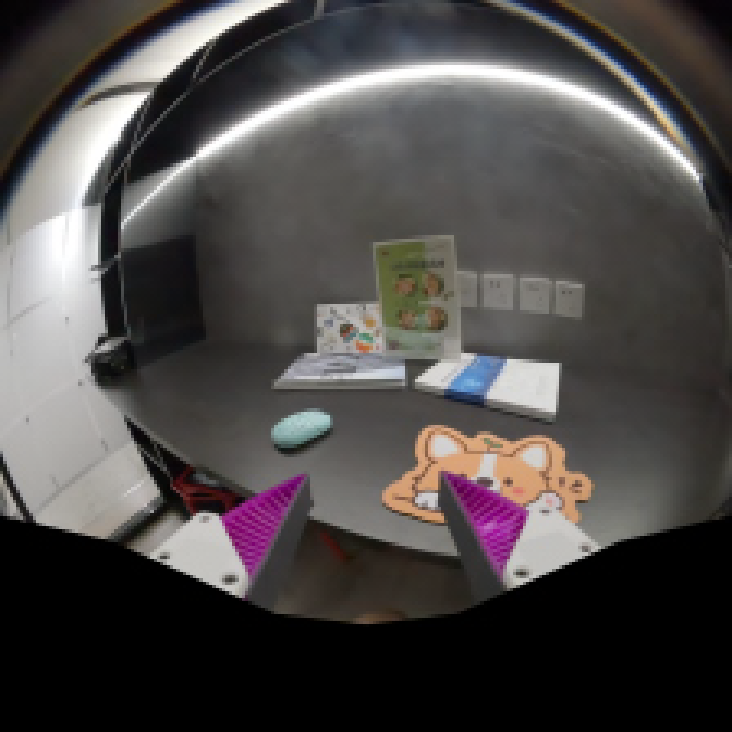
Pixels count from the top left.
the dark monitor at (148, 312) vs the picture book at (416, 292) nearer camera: the picture book
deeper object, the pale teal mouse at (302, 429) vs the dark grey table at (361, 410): the dark grey table
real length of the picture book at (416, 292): 30.3 cm
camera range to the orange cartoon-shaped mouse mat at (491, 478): 32.5 cm
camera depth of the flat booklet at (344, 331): 84.5 cm
